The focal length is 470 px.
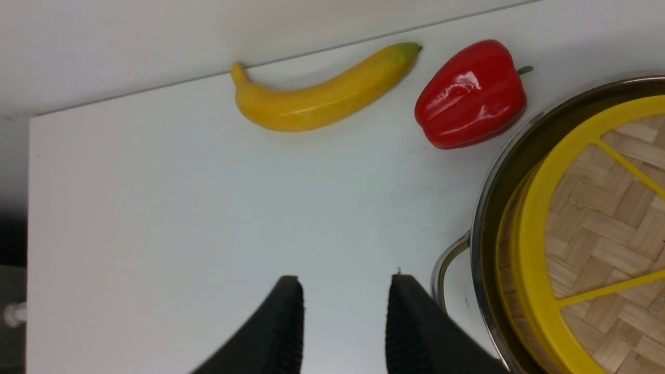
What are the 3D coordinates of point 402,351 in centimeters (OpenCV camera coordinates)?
(1.4, 3.3, 9.8)

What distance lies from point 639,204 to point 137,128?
44.8cm

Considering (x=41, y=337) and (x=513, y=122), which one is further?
(x=41, y=337)

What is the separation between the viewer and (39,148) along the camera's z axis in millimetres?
505

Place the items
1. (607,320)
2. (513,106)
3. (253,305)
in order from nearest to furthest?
1. (607,320)
2. (513,106)
3. (253,305)

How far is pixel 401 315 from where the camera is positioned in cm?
9.7

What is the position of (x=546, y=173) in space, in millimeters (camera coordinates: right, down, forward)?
(142, -13, 317)

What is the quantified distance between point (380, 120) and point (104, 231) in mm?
293

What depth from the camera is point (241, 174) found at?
0.458 metres

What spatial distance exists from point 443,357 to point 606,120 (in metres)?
0.307

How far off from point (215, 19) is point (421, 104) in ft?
0.642

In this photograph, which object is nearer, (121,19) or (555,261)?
(555,261)

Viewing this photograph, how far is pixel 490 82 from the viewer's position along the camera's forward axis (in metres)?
0.370

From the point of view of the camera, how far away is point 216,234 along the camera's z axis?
1.462 ft

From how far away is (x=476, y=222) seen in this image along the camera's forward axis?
34.1cm

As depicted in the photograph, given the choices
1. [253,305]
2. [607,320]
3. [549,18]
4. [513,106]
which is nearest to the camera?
[607,320]

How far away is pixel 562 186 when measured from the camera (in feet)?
1.022

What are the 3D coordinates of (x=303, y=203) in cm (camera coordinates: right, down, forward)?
(-3.0, 1.0, 44.0)

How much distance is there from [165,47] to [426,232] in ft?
0.970

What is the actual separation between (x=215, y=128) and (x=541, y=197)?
1.025 feet

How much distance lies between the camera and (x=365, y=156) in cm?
44.3

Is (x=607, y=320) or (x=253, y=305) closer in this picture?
(x=607, y=320)

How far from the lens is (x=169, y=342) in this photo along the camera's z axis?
42.4 cm
